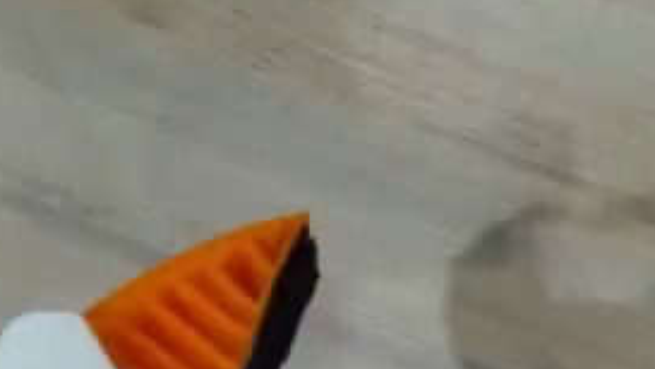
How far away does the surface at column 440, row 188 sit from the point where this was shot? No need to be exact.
roughly 42cm

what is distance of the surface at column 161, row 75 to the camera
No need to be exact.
roughly 47cm

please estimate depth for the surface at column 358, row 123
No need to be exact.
roughly 43cm

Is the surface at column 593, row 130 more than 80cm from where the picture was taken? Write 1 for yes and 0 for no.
0

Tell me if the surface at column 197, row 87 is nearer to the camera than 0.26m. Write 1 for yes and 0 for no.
0

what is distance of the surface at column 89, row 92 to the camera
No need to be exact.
roughly 48cm

